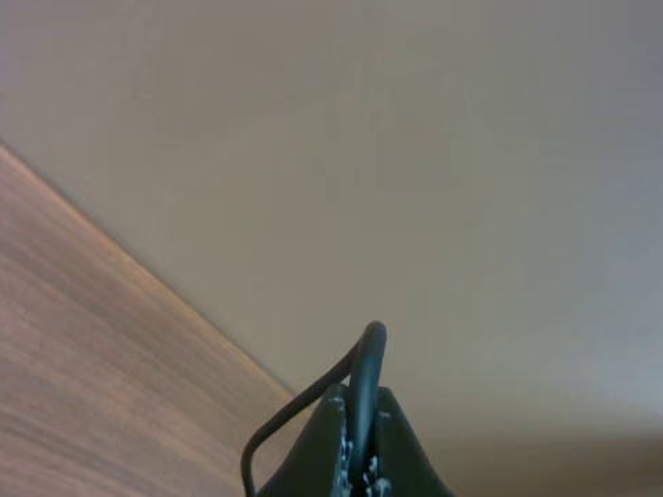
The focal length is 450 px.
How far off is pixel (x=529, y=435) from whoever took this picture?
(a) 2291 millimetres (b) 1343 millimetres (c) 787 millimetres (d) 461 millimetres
c
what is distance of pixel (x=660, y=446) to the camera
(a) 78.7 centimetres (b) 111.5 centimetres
a
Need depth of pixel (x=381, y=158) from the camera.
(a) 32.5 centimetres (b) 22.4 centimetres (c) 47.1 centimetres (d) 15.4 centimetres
c
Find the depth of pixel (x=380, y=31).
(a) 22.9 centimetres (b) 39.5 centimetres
b
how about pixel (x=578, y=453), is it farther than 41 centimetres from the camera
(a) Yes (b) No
a
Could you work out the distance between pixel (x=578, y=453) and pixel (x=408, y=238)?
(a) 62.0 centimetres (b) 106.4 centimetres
a
